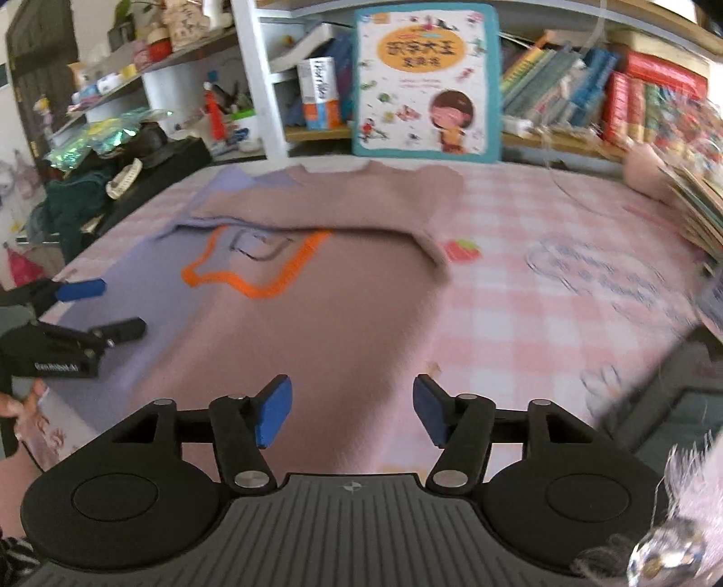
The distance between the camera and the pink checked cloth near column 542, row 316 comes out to 21.6 centimeters.
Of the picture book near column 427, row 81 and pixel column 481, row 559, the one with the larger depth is the picture book near column 427, row 81.
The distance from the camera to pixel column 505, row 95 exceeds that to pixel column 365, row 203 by 12.8 centimeters.
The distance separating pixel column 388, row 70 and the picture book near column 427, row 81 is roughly 6.9 centimeters.
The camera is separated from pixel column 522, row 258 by 27.0 centimeters.
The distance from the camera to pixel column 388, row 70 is 46.3 centimeters.
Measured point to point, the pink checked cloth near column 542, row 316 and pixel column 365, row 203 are 20.1 centimeters apart.
